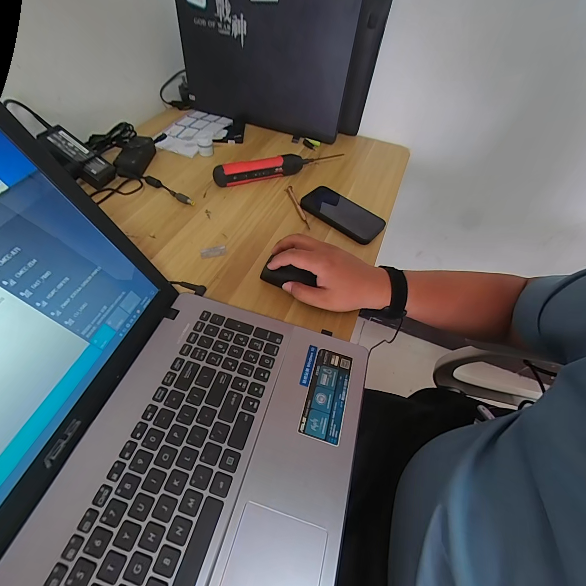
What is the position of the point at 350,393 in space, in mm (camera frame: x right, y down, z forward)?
(63, 111, 312)

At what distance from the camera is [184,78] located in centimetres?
68.9

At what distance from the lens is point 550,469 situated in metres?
0.224

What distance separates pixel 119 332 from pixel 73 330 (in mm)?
44

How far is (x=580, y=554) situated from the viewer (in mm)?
190

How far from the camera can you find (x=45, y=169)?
9.69 inches

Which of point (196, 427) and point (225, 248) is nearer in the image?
point (196, 427)

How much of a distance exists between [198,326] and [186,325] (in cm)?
1.4

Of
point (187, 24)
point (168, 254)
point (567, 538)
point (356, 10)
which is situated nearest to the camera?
point (567, 538)

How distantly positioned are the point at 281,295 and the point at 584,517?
0.339m

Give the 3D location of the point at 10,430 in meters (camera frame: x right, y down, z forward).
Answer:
(-0.228, 0.111, 0.228)

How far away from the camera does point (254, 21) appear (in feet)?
1.770

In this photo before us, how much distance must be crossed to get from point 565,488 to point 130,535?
33.8 cm

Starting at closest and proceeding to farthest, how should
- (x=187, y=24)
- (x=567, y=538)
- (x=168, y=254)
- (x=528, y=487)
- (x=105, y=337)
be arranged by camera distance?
(x=567, y=538) → (x=528, y=487) → (x=105, y=337) → (x=168, y=254) → (x=187, y=24)

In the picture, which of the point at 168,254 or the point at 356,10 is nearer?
the point at 168,254

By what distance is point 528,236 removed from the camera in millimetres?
727

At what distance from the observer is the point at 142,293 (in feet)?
1.080

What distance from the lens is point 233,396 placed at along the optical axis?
0.977ft

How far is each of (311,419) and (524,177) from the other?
69.6 cm

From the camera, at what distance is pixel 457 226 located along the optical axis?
2.516 ft

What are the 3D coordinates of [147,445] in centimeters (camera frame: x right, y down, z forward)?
(-13.7, 14.3, 26.6)

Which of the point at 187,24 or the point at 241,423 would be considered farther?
the point at 187,24

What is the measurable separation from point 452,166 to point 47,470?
0.808 m
